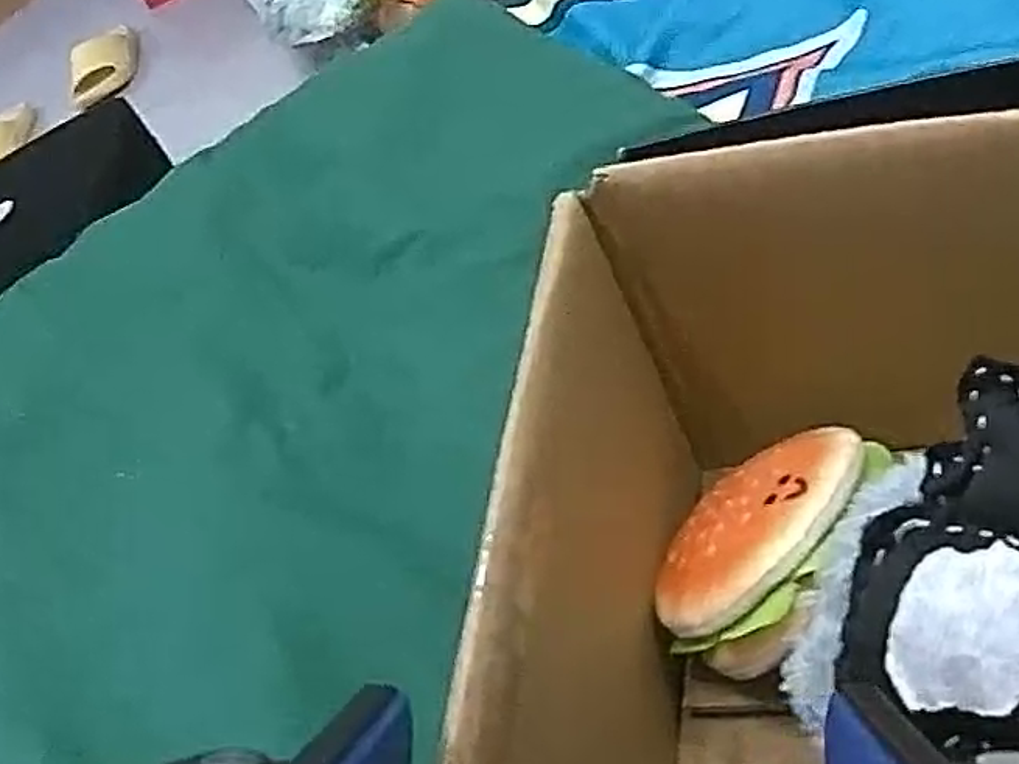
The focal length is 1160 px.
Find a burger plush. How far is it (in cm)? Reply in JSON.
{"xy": [736, 571], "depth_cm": 22.7}
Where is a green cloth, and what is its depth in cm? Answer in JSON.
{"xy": [175, 500], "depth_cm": 38.1}
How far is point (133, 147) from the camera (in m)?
1.117
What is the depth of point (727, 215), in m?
0.235
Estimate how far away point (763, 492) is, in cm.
23.6
